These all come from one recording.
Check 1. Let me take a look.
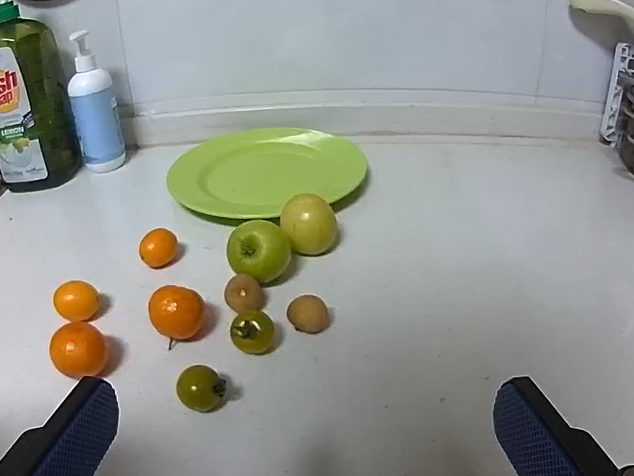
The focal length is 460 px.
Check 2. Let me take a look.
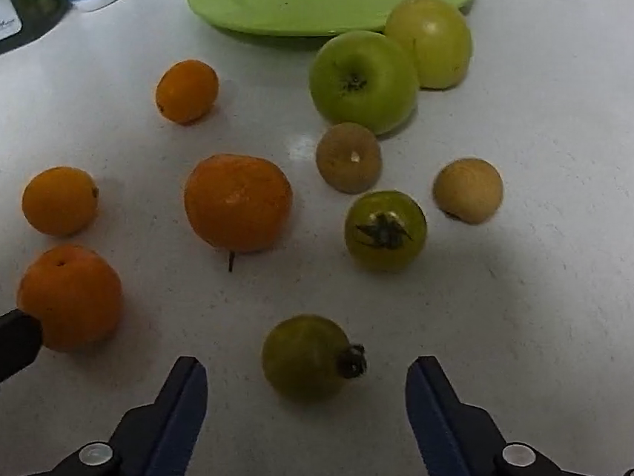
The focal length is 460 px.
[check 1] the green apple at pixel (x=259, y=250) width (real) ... 0.052 m.
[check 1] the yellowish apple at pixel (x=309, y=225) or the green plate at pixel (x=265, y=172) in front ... The yellowish apple.
